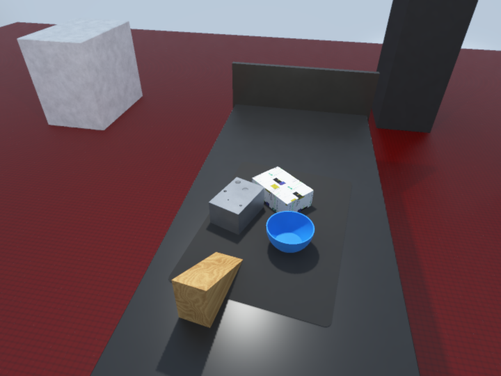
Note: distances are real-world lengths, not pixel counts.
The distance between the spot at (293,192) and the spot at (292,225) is 0.096 m.
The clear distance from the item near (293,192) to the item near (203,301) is 0.170 m.
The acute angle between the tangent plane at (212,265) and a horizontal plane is 32 degrees.
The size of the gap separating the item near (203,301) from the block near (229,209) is 0.069 m.
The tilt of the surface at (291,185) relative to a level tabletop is 0 degrees.
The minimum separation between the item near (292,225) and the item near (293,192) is 0.031 m.
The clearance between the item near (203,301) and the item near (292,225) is 0.073 m.
